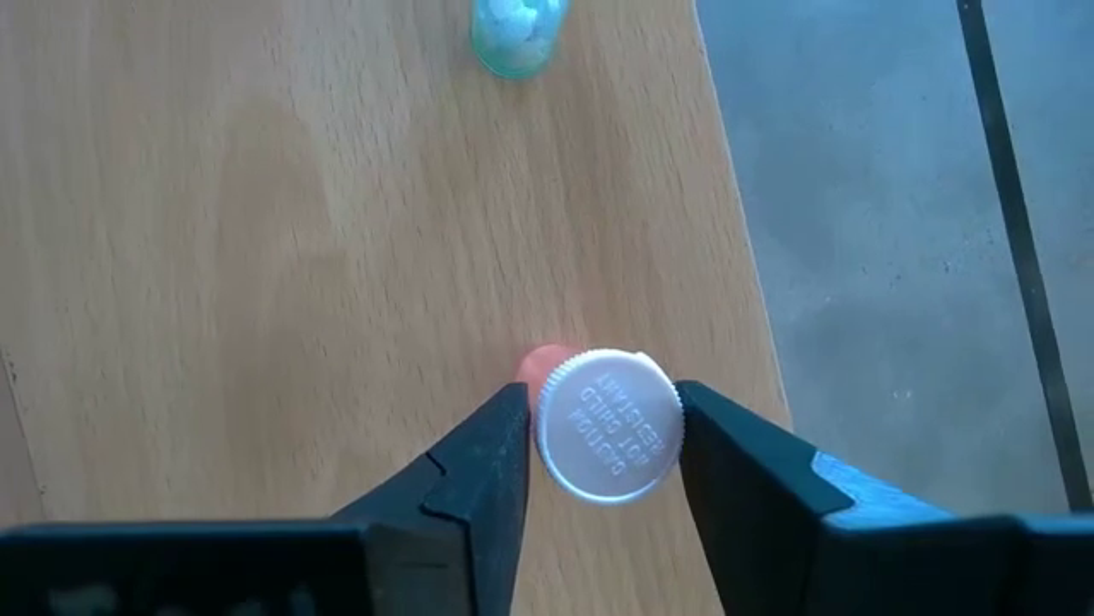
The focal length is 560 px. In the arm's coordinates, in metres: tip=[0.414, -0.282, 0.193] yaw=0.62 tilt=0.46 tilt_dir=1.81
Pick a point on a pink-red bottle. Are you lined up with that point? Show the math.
Pink-red bottle: pixel (602, 420)
Where the gripper would land: (612, 403)
Error right in the picture ≈ -0.006 m
Error up in the picture ≈ -0.001 m
Picture right, in the arm's axes = (cos(yaw), sin(yaw)) = (cos(0.62), sin(0.62)) = (0.814, 0.581)
Picture up, in the arm's axes = (-sin(yaw), cos(yaw)) = (-0.581, 0.814)
Move = error right × picture right + error up × picture up = -0.006 × (0.814, 0.581) + (-0.001) × (-0.581, 0.814) = (-0.004, -0.004) m
Target = tip + move = (0.414, -0.282) + (-0.004, -0.004) = (0.410, -0.286) m
Distance to move = √((-0.004)² + (-0.004)²) = 0.006 m
Lined up (within 0.02 m)? 0.006 < 0.02, so yes
